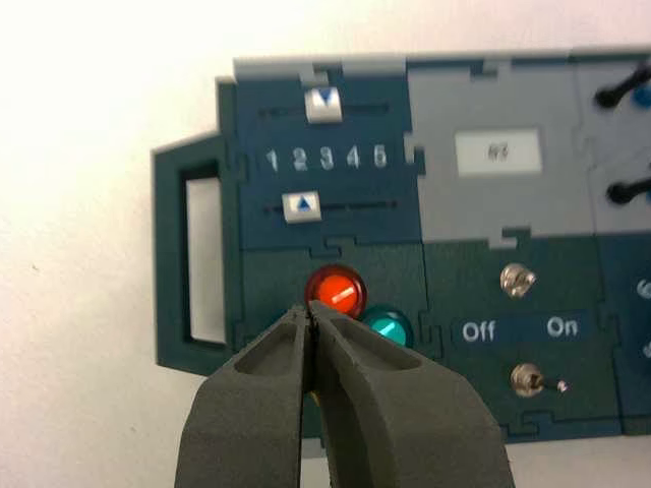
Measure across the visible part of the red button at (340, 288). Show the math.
Real size ≈ 3.3 cm
Endpoints: (309, 277), (367, 298)
Apparent size = √((367 - 309)² + (298 - 277)²) = 62 px
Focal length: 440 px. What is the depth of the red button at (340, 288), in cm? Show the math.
Distance from the camera = focal length × real size / apparent size = 440 × 3.3 / 62 = 23.4 cm
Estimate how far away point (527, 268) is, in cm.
24.4
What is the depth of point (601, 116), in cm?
25.6
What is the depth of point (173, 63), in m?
0.347
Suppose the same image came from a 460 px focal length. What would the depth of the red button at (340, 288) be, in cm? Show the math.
Distance from the camera = focal length × real size / apparent size = 460 × 3.3 / 62 = 24.5 cm
